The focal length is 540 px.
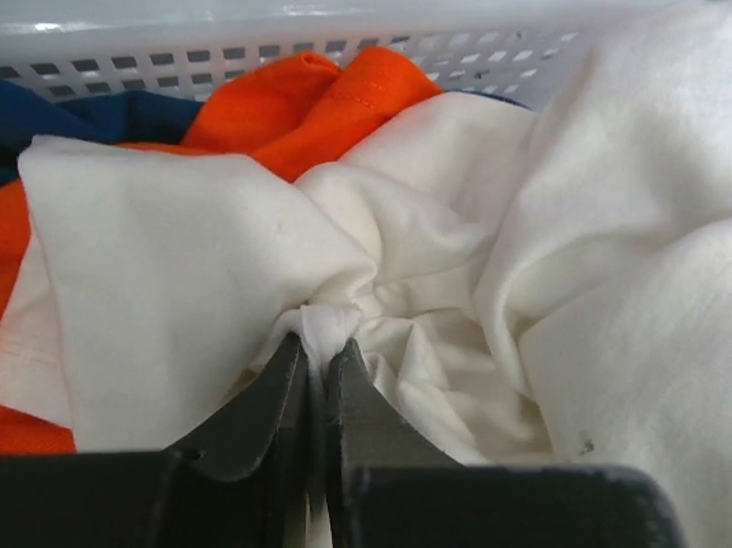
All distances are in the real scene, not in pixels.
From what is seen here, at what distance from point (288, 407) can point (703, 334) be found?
0.316 feet

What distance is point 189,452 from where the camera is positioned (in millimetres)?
73

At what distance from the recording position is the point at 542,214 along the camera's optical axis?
0.491ft

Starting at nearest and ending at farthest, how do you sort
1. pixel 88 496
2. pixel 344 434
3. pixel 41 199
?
1. pixel 88 496
2. pixel 344 434
3. pixel 41 199

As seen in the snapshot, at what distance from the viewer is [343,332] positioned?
13.3 centimetres

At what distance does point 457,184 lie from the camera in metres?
0.172

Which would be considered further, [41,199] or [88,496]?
[41,199]

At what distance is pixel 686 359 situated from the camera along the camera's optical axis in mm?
124

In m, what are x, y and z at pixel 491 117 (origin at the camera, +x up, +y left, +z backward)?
(0.051, -0.041, -0.173)

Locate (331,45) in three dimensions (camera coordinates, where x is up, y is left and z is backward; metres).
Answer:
(0.071, 0.011, -0.164)

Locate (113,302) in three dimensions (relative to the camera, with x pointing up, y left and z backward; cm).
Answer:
(-0.7, 6.4, -13.4)

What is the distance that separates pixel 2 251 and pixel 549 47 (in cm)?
19.1

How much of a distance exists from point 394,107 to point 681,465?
127mm

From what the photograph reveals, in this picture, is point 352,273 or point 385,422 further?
point 352,273

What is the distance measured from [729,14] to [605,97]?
0.045m

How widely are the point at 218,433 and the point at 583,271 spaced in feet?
0.354

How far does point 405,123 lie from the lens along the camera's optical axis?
0.171 meters

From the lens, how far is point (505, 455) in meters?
0.152

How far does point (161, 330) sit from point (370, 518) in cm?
11.6

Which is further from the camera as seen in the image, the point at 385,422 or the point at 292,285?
the point at 292,285

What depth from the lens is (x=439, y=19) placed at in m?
0.159

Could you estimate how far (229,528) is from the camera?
47mm

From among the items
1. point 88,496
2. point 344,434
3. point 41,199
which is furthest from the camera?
point 41,199
